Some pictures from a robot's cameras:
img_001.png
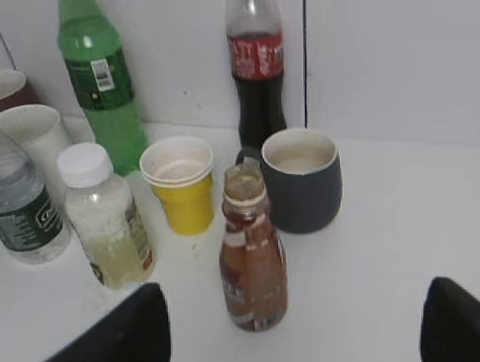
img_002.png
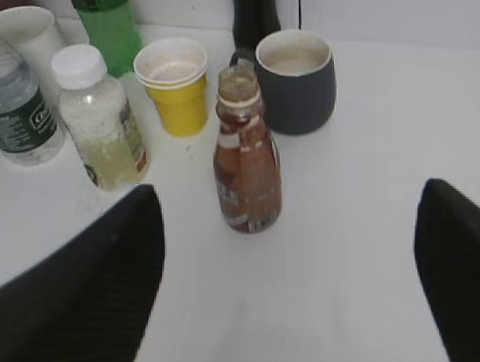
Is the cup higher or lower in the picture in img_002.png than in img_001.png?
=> Higher.
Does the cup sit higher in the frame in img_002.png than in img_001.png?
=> Yes.
